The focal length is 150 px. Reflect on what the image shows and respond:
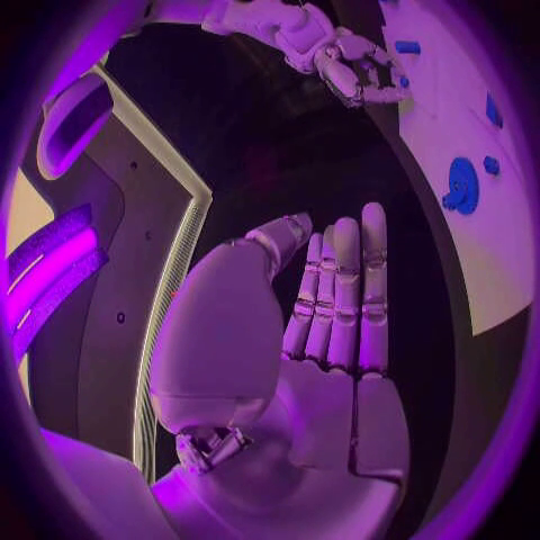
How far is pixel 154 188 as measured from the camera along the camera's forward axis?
1.294 metres

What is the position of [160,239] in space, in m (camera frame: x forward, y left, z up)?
(1.322, 1.151, 0.257)

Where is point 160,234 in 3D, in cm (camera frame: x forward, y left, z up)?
(132.4, 115.6, 29.6)

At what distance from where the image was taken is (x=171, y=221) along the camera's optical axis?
4.703 feet

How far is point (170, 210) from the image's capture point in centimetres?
142.8

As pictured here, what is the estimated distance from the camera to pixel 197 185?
1631 mm

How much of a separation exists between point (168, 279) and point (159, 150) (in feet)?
4.167

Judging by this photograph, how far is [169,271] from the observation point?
133.5cm

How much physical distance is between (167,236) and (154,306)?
1.947ft

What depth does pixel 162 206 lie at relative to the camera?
1.358 meters

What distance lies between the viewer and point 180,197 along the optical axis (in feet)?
5.033

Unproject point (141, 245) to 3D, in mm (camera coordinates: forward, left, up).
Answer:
(1162, 1273, 189)

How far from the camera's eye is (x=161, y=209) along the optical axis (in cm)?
134.7

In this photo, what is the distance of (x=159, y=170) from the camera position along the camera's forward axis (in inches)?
52.41
